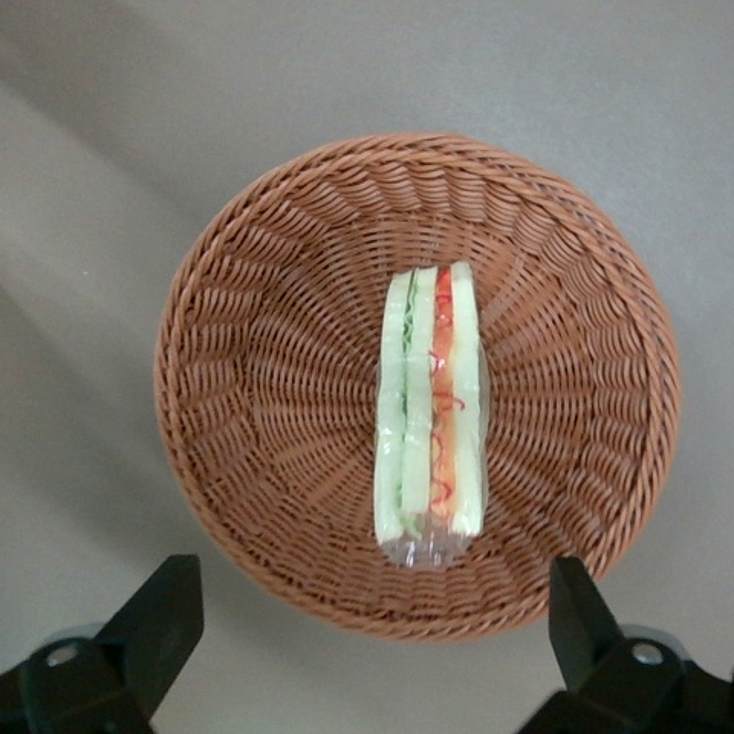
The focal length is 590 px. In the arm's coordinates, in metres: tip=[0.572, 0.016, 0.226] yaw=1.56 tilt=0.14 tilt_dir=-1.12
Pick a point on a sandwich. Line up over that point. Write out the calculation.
Sandwich: at (430, 415)
Spot straight below the gripper: (428, 429)
Offset right in the image ≈ 0.000 m
Offset up in the image ≈ 0.005 m
Image right, in the arm's axes = (cos(yaw), sin(yaw)) = (cos(1.56), sin(1.56)) = (0.011, 1.000)
Image up, in the arm's axes = (-sin(yaw), cos(yaw)) = (-1.000, 0.011)
Move = offset right * image right + offset up * image up = 0.000 * (0.011, 1.000) + 0.005 * (-1.000, 0.011) = (-0.005, 0.000) m
Goal = tip + move = (0.572, 0.016) + (-0.005, 0.000) = (0.567, 0.016) m
Length of the move = sqrt((-0.005)^2 + 0.000^2) = 0.005 m
Lined up to begin with (within 0.02 m)? 0.005 < 0.02, so yes
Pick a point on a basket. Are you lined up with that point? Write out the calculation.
Basket: at (237, 383)
Spot straight below the gripper: (428, 429)
Offset right in the image ≈ -0.133 m
Offset up in the image ≈ -0.001 m
Image right, in the arm's axes = (cos(yaw), sin(yaw)) = (cos(1.56), sin(1.56)) = (0.011, 1.000)
Image up, in the arm's axes = (-sin(yaw), cos(yaw)) = (-1.000, 0.011)
Move = offset right * image right + offset up * image up = -0.133 * (0.011, 1.000) + (-0.001) * (-1.000, 0.011) = (0.000, -0.133) m
Goal = tip + move = (0.572, 0.016) + (0.000, -0.133) = (0.572, -0.117) m
Length of the move = sqrt(0.000^2 + (-0.133)^2) = 0.133 m
Lined up (within 0.02 m)? 0.133 >= 0.02, so no
